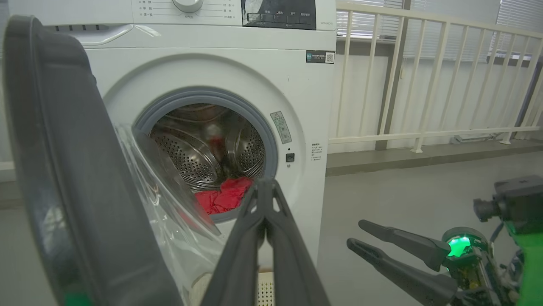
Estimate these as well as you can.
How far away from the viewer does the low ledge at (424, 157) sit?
The camera is 161.9 cm from the low ledge at (424, 157).
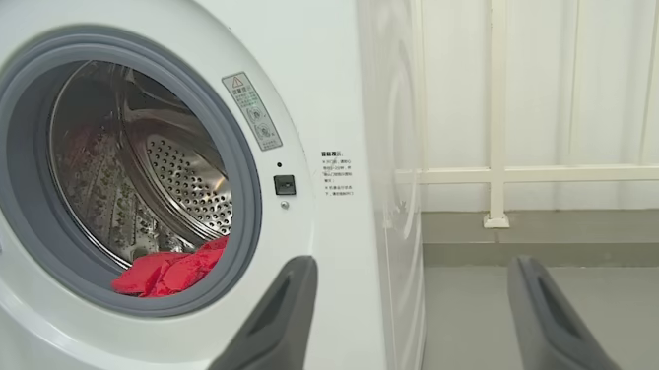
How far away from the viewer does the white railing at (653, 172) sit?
The camera is 126.8 cm from the white railing at (653, 172).
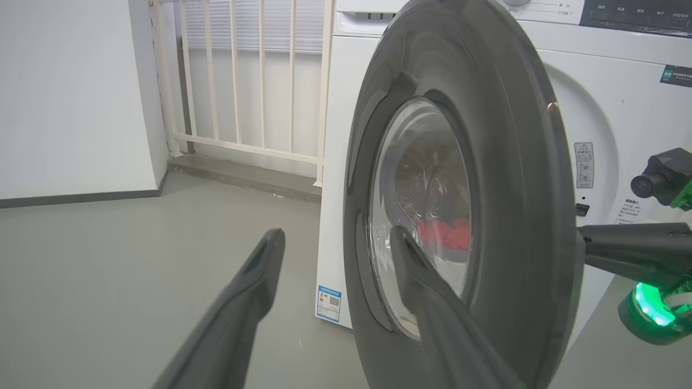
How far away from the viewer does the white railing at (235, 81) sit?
The camera is 152.2 cm from the white railing at (235, 81).
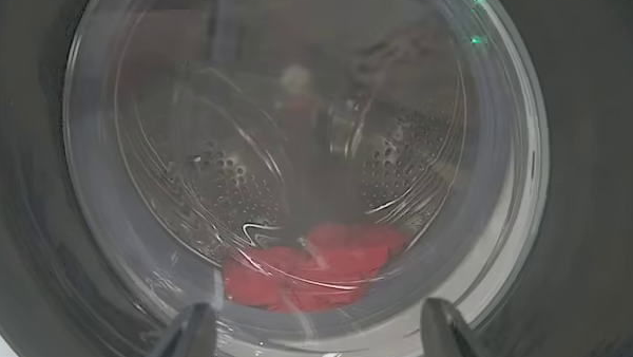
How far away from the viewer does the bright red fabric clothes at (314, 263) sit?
The camera is 44.9 cm from the bright red fabric clothes at (314, 263).
